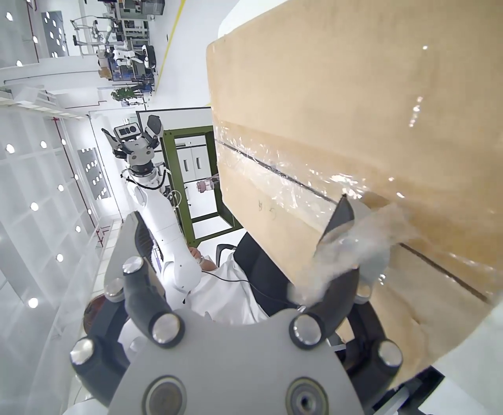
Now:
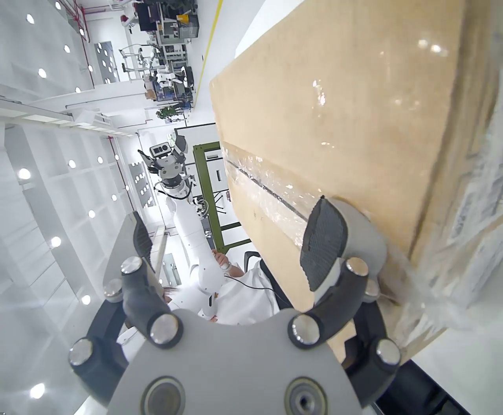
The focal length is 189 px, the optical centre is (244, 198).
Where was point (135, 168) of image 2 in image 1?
[86, 154]
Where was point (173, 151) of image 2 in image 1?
[143, 134]
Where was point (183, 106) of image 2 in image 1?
[143, 88]
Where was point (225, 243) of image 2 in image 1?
[196, 236]
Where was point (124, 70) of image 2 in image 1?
[75, 44]
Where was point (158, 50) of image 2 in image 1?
[116, 24]
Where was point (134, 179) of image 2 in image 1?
[85, 167]
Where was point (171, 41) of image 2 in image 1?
[132, 16]
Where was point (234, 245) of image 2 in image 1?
[207, 237]
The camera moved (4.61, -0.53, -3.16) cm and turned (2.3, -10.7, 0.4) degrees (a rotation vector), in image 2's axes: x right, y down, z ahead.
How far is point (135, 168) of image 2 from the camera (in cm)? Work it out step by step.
Same point in image 1: (86, 154)
Lens distortion: small
Corrected for the turn = (86, 154) rotated by (-2.3, 10.7, -0.4) degrees = (139, 168)
Parallax in x = 139 − 135 = 4 px, too small to triangulate
Depth by eye ≈ 697.6 cm
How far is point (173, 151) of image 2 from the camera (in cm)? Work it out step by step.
Same point in image 1: (143, 134)
Lens distortion: small
Corrected for the turn = (143, 134) rotated by (-2.3, 10.7, -0.4) degrees = (185, 147)
Parallax in x = 185 − 173 = 12 px
Pixels from centre = 185 − 244 = -59 px
Depth = (focal length × move right − pixels from centre × move ahead) ÷ parallax = (189 × 4.61 − (-59) × (-3.16)) ÷ 12 = (871.29 − 186.44) ÷ 12 = 684.85 ÷ 12 = 57.1 cm
